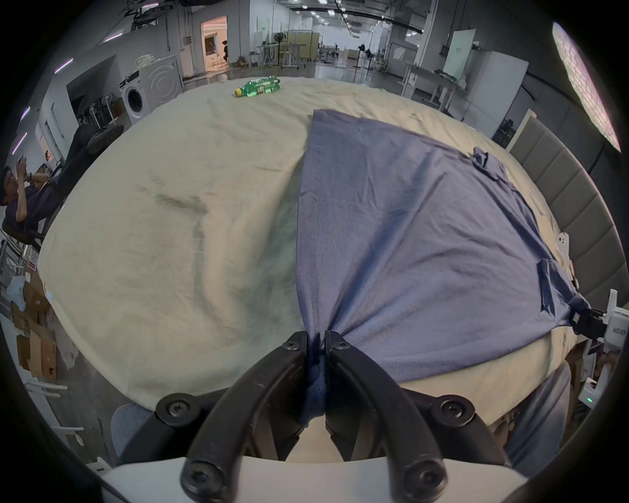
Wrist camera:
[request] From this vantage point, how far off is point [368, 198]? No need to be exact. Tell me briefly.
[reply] The depth is 22 centimetres.
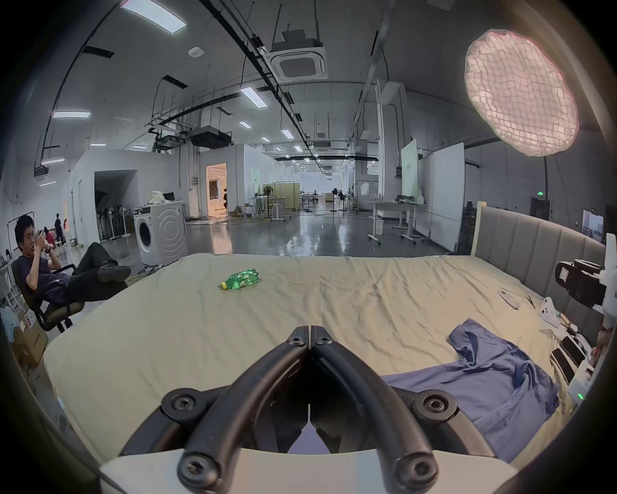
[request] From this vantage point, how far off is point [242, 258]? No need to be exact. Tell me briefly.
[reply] The depth is 101 centimetres.
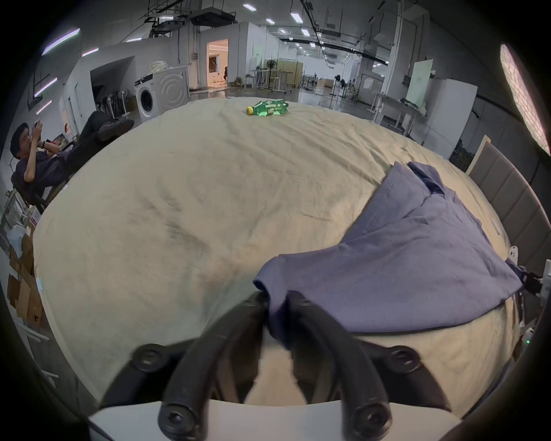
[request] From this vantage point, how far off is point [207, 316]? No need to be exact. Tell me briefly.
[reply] The depth is 11 centimetres.
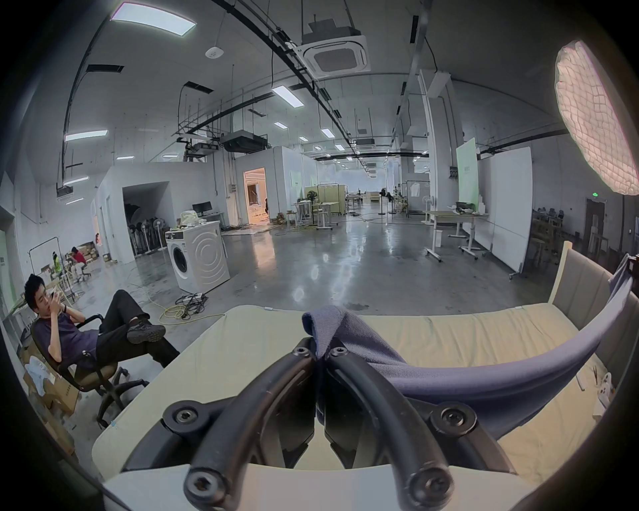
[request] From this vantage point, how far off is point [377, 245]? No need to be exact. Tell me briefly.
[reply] The depth is 360 centimetres.
